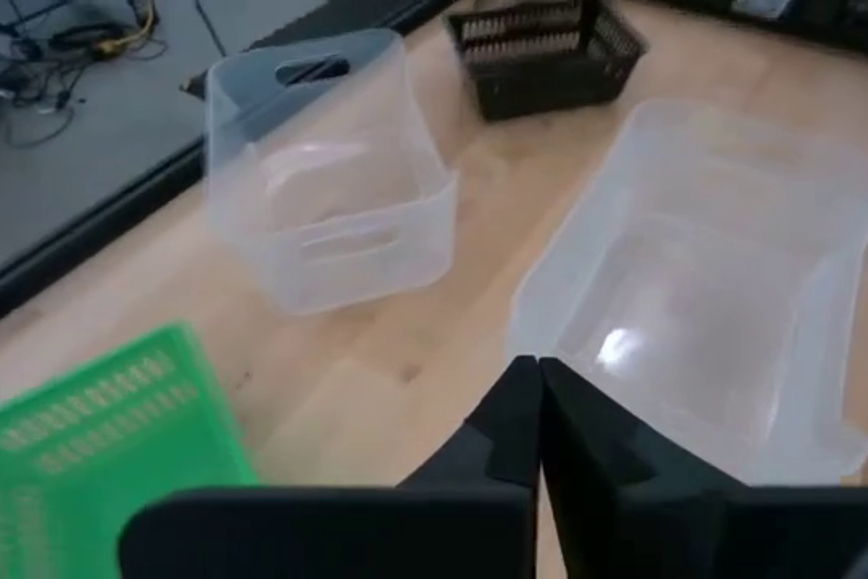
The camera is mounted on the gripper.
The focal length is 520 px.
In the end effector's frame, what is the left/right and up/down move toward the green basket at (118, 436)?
left 8.2 inches, down 4.4 inches
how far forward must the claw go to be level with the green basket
about 5.4 inches
